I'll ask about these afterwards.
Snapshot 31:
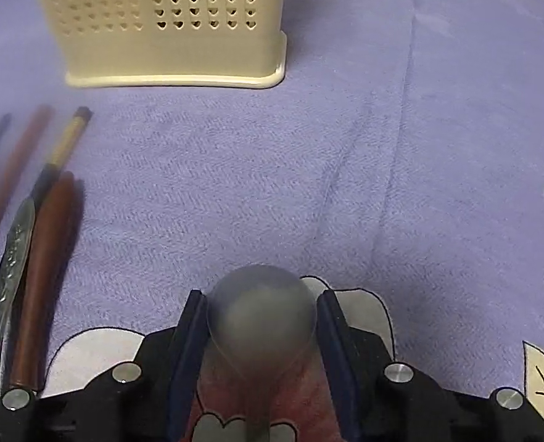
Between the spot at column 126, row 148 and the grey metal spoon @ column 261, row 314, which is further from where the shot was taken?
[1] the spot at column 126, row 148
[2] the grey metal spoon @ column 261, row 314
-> [1] the spot at column 126, row 148
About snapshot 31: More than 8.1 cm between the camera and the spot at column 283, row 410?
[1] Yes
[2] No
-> [1] Yes
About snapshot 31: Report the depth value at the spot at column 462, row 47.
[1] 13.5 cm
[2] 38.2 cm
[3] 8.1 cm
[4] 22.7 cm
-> [4] 22.7 cm
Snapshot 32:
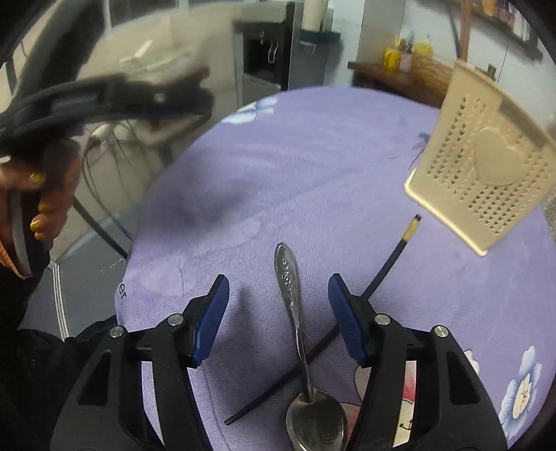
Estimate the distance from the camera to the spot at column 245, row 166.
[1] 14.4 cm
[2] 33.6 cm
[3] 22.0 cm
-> [3] 22.0 cm
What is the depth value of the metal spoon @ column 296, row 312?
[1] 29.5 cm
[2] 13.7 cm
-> [2] 13.7 cm
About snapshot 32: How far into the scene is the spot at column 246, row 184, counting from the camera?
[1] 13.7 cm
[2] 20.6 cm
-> [2] 20.6 cm
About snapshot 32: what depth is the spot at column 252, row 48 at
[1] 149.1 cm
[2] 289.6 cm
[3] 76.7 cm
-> [3] 76.7 cm
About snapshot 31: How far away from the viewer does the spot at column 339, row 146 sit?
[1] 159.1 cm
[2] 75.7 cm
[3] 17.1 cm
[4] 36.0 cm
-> [3] 17.1 cm
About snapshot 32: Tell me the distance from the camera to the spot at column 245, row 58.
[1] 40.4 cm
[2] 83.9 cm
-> [2] 83.9 cm
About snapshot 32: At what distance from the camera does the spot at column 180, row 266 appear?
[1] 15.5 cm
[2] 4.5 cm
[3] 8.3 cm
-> [1] 15.5 cm
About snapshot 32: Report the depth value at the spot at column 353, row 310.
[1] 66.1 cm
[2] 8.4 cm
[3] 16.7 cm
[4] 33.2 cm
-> [2] 8.4 cm
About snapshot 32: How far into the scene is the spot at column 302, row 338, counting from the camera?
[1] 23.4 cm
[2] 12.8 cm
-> [2] 12.8 cm
